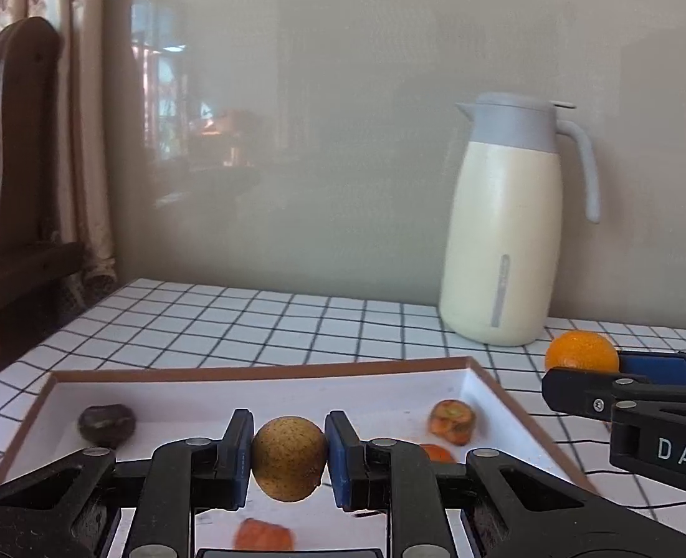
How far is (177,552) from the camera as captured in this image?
57mm

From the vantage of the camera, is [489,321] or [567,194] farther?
[567,194]

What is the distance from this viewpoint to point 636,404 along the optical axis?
0.119m

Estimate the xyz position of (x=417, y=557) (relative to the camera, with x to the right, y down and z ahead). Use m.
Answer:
(0.012, 0.041, 0.060)

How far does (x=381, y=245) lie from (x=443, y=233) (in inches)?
3.35

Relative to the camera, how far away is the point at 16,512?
0.056 m

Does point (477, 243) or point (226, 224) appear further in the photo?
point (226, 224)

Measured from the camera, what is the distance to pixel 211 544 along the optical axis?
0.221 metres

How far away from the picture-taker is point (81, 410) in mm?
297

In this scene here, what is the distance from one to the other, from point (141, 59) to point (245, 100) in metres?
0.178

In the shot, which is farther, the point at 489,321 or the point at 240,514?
the point at 489,321

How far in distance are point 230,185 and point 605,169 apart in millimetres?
524

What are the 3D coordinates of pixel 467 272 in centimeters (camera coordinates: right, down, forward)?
(13.5, -0.8, 49.3)

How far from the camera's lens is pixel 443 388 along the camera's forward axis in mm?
364

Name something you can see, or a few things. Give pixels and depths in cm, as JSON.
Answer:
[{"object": "cream thermos jug", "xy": [508, 228], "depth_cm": 46.2}, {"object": "dark round fruit", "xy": [106, 423], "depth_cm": 27.0}, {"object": "brown-rimmed white tray", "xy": [265, 371], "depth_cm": 33.2}, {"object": "small brown round fruit", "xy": [290, 466], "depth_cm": 11.9}, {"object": "checked tablecloth", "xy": [265, 322], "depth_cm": 52.4}]

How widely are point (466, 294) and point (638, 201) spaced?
0.324 m

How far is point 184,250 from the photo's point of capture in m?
0.660

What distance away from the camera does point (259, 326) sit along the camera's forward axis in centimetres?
51.2
